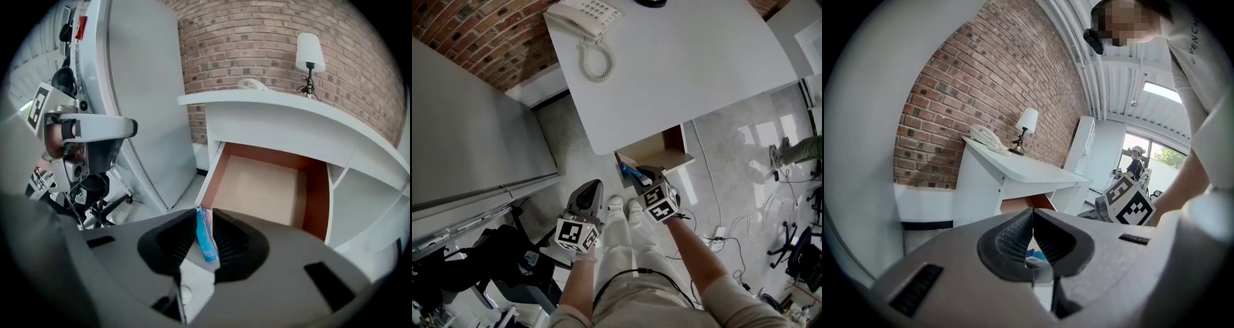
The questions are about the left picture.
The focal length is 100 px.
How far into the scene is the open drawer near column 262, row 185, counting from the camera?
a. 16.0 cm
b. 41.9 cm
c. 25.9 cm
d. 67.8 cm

c

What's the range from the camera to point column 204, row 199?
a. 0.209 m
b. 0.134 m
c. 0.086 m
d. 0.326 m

a

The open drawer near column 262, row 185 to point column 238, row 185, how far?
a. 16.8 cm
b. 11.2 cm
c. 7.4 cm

c

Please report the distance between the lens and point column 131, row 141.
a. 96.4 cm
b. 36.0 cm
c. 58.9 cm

b

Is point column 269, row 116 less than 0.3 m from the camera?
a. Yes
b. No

a

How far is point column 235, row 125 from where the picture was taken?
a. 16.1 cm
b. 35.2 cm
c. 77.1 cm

a

